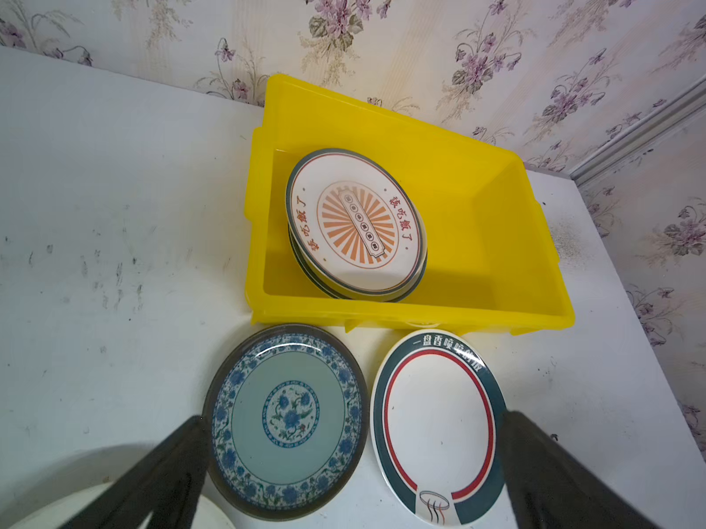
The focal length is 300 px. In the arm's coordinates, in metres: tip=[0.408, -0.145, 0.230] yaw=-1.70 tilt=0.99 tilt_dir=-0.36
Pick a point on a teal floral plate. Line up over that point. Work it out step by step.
Teal floral plate: at (287, 397)
Spot straight below the gripper: (274, 430)
Gap right in the picture ≈ 0.009 m
Gap up in the picture ≈ 0.026 m
Picture right, in the arm's axes = (cos(yaw), sin(yaw)) = (cos(-1.70), sin(-1.70)) = (-0.129, -0.992)
Picture up, in the arm's axes = (-sin(yaw), cos(yaw)) = (0.992, -0.129)
Move = gap right * picture right + gap up * picture up = 0.009 * (-0.129, -0.992) + 0.026 * (0.992, -0.129) = (0.025, -0.012) m
New position = tip + move = (0.408, -0.145) + (0.025, -0.012) = (0.433, -0.157) m
Length of the move = sqrt(0.025^2 + (-0.012)^2) = 0.028 m
Lined up to begin with (within 0.02 m)? 0.028 >= 0.02, so no
